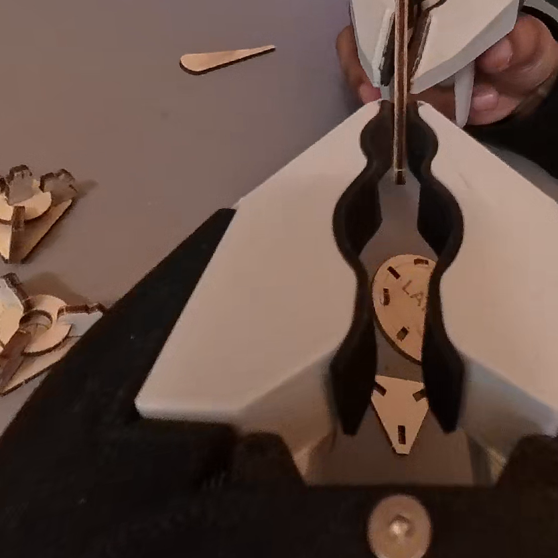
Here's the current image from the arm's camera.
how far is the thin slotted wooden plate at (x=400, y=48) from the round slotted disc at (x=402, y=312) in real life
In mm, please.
Approx. 128 mm
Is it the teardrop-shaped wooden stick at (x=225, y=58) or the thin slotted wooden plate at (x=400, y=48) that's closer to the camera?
The thin slotted wooden plate
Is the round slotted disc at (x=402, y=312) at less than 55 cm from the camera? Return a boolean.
True
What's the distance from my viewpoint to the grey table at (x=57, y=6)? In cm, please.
Approx. 25.4 cm
